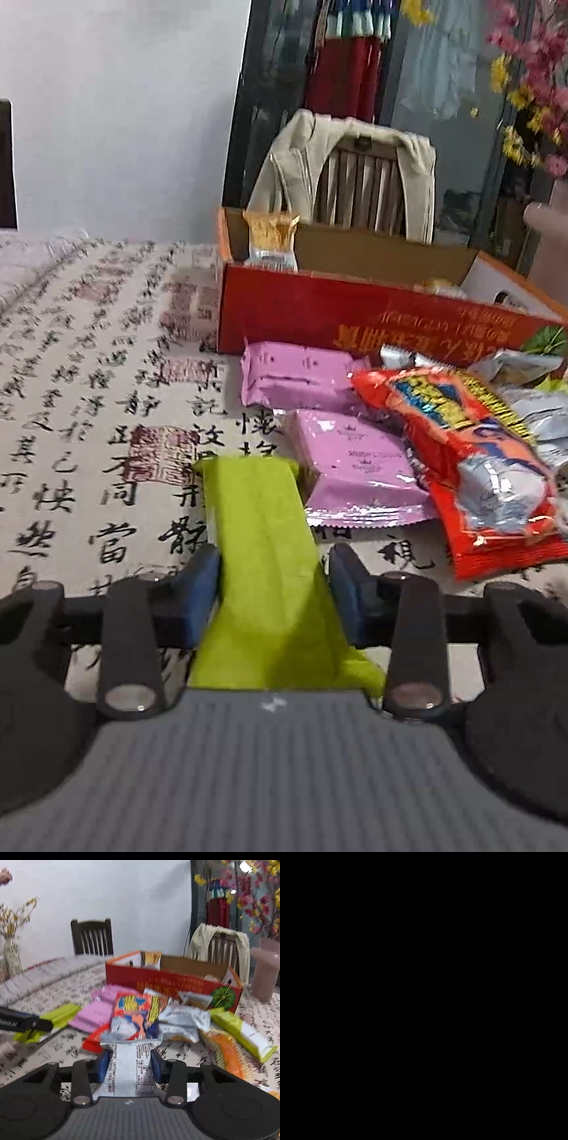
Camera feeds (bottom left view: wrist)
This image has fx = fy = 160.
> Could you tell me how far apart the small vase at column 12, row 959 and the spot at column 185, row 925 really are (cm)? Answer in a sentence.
The distance separating the small vase at column 12, row 959 and the spot at column 185, row 925 is roughly 170.6 cm.
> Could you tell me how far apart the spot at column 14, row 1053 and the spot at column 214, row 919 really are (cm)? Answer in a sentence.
The distance separating the spot at column 14, row 1053 and the spot at column 214, row 919 is roughly 148.9 cm.
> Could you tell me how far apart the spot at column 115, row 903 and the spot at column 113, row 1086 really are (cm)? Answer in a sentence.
The distance separating the spot at column 115, row 903 and the spot at column 113, row 1086 is roughly 146.4 cm.
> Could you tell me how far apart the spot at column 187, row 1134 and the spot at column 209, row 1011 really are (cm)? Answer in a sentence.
The distance separating the spot at column 187, row 1134 and the spot at column 209, row 1011 is roughly 27.7 cm.
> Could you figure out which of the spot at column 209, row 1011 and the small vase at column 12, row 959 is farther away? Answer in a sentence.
Of the pair the spot at column 209, row 1011 and the small vase at column 12, row 959, the one farther out is the small vase at column 12, row 959.
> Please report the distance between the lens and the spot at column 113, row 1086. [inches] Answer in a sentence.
The camera is separated from the spot at column 113, row 1086 by 3.8 in.
